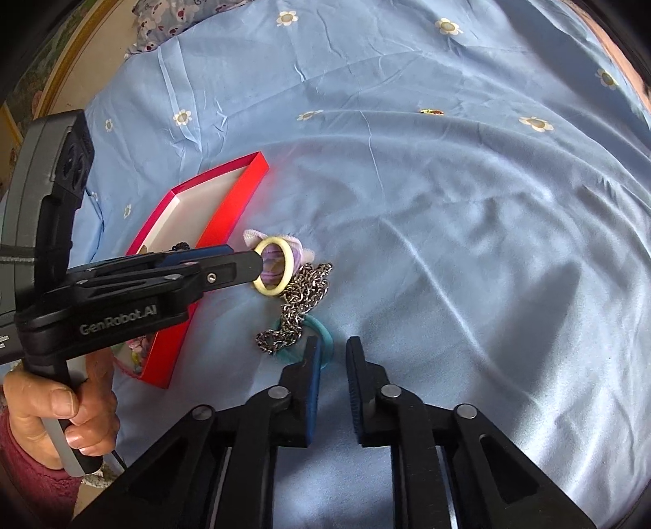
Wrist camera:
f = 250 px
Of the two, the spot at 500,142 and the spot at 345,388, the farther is the spot at 500,142.
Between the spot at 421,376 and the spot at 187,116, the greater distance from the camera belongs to the spot at 187,116.
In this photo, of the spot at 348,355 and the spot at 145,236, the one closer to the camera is the spot at 348,355.
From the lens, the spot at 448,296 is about 12 cm away.
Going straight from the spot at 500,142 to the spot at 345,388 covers 23 cm.
